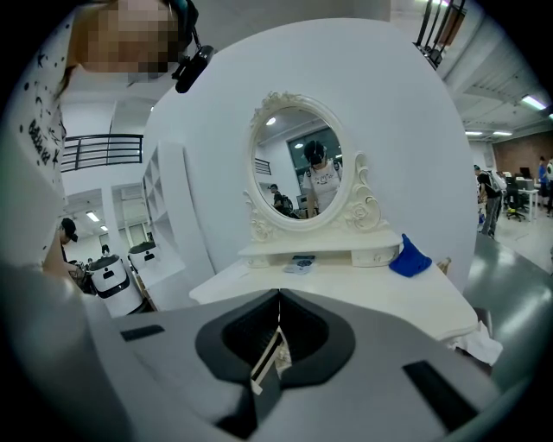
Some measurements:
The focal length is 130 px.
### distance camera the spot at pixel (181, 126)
Approx. 0.989 meters

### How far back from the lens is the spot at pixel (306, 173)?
Approx. 0.583 meters

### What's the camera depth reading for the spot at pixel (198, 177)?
Approx. 0.971 meters

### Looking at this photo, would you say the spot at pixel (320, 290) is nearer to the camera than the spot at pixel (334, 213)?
Yes

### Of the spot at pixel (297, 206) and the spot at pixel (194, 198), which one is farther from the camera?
The spot at pixel (194, 198)

